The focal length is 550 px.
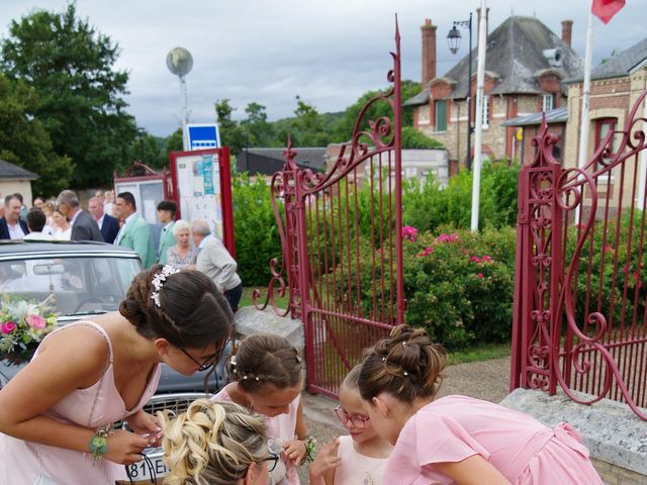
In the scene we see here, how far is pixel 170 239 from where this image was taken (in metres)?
7.51

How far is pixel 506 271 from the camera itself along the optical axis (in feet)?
22.8

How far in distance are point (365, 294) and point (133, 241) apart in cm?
319

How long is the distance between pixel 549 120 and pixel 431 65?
26353 millimetres

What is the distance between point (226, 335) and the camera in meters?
2.03

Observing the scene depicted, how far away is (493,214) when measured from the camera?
12.6 metres

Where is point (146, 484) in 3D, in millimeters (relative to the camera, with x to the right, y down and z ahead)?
(-934, 1275, 2896)

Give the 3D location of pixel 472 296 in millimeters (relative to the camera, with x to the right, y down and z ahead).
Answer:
(1840, 668, 6789)

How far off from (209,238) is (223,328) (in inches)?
178

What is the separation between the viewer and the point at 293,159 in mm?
5230

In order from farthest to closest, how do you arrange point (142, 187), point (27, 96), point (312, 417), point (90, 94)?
point (90, 94)
point (27, 96)
point (142, 187)
point (312, 417)

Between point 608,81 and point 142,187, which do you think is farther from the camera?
point 608,81

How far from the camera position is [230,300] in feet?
21.4

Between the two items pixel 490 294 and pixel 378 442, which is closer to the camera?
pixel 378 442

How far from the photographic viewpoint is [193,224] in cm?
648

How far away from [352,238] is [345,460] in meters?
6.85

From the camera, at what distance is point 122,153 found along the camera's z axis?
44.5 meters

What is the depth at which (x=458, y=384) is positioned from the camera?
577cm

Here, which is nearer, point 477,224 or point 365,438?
point 365,438

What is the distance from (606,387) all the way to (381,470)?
1406 mm

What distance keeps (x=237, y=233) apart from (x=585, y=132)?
779 centimetres

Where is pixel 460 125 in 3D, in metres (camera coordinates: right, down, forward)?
(11.17, -9.52, 44.84)

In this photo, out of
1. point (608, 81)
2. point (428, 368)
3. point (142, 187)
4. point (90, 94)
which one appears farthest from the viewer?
point (90, 94)
